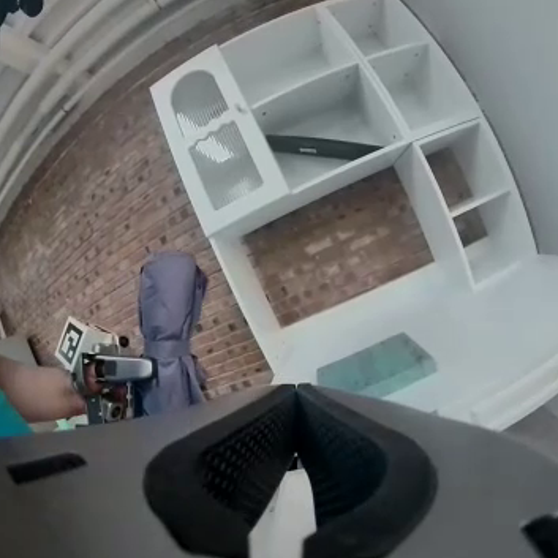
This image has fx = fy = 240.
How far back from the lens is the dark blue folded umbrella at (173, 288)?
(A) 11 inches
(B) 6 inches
A
